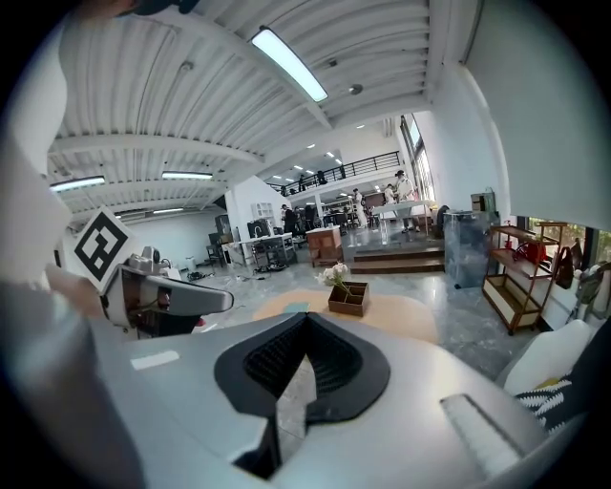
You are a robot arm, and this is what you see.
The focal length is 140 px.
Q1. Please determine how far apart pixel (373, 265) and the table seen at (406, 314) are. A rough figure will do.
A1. 1.7 metres

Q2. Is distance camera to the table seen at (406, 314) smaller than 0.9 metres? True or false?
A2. True

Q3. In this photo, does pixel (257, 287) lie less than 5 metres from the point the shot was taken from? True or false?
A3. True

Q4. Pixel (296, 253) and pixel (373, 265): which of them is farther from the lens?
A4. Pixel (296, 253)

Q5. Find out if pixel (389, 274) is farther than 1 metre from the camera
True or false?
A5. True

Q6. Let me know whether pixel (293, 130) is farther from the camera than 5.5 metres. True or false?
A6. False

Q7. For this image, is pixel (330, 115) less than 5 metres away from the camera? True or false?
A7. True

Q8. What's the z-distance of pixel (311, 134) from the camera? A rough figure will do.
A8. 2.5 metres

